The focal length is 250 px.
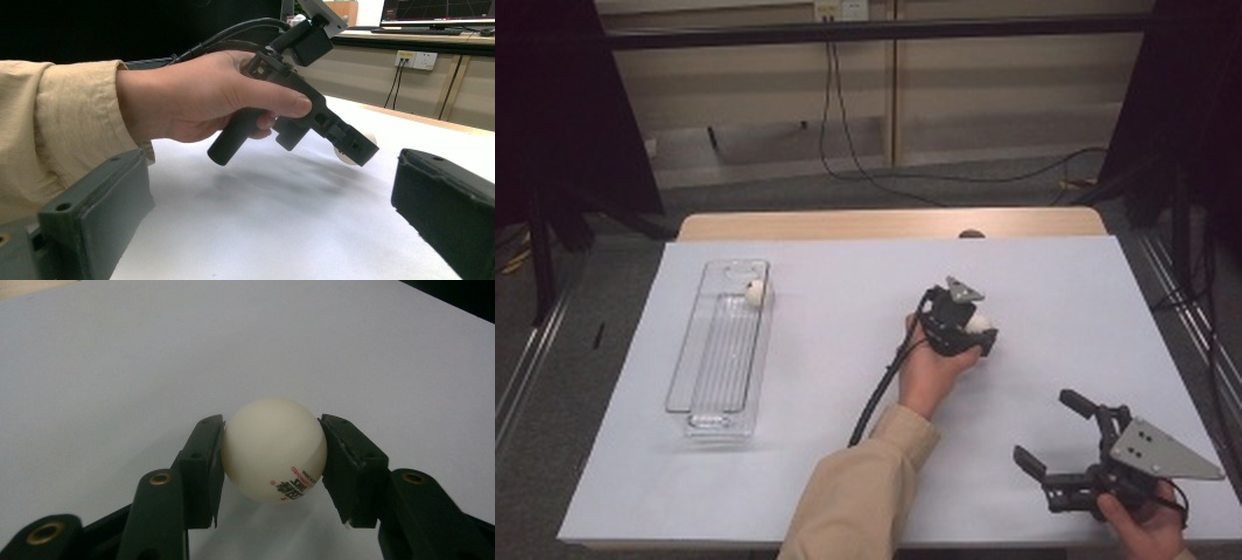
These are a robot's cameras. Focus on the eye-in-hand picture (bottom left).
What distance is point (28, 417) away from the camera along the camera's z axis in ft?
0.432

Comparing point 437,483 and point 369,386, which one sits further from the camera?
point 369,386

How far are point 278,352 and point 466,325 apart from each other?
197 mm

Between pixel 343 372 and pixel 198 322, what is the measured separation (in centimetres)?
11.5

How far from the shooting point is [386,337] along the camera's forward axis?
211mm

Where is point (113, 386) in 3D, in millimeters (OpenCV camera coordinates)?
(-79, -20, 149)

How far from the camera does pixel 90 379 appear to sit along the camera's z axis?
0.150m

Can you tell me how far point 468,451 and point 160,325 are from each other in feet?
0.723

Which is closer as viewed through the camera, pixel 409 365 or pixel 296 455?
pixel 296 455

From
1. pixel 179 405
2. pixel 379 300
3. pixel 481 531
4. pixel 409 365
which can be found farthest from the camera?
pixel 379 300

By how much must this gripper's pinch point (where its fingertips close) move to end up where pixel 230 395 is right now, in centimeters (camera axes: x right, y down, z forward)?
(-2.0, -2.3, 4.3)

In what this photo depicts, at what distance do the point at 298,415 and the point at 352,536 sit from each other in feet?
0.255

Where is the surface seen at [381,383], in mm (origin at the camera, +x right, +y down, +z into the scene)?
(94, -26, 179)

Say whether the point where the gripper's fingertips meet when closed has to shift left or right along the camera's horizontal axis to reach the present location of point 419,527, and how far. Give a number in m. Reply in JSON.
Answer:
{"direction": "right", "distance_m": 0.025}

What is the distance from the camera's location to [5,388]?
0.457 feet

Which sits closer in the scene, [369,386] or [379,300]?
[369,386]

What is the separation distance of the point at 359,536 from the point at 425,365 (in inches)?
5.96

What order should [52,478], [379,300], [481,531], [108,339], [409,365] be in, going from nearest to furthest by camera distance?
[481,531]
[52,478]
[108,339]
[409,365]
[379,300]

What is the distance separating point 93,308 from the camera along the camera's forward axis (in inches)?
7.34

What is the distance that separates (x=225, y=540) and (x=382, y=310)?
241 millimetres

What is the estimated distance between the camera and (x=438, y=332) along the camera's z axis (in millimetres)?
226

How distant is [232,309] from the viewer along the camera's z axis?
207 millimetres

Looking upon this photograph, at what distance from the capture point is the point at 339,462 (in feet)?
0.250

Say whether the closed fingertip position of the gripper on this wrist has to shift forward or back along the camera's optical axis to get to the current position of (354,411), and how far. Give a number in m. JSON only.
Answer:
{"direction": "forward", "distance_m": 0.048}

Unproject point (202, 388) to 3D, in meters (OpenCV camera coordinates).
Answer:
(-0.028, -0.019, 0.157)

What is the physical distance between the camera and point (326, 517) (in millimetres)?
120

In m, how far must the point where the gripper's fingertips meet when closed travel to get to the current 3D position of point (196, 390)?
0.064
